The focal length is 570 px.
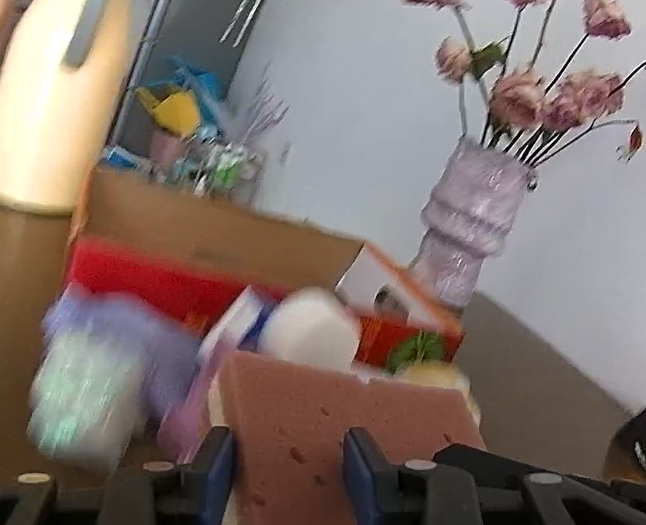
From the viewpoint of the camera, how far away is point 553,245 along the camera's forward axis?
931 millimetres

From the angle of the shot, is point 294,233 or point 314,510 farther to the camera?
point 294,233

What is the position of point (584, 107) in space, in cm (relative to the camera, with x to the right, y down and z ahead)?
(33.9, -20.4, 67.2)

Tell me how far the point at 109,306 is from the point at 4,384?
8.1 centimetres

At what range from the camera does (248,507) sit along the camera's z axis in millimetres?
125

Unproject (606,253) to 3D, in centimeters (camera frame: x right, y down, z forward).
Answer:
(44.6, -2.0, 82.6)

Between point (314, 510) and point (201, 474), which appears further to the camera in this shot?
point (314, 510)

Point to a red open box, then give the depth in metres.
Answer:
(159, 272), 0.365 metres

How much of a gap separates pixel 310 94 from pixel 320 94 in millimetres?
86

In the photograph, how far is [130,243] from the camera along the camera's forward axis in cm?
53.4

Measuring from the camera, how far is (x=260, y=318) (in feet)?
1.16

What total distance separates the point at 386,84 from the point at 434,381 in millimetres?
1342

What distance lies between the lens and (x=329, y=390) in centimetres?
16.8

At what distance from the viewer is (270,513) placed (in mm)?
126

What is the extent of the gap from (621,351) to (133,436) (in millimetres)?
722

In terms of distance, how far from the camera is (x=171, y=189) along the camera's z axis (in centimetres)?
57.6

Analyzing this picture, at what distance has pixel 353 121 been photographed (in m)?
1.72

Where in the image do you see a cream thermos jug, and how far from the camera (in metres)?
[59,95], 0.516 metres

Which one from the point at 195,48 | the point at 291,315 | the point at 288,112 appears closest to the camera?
the point at 291,315
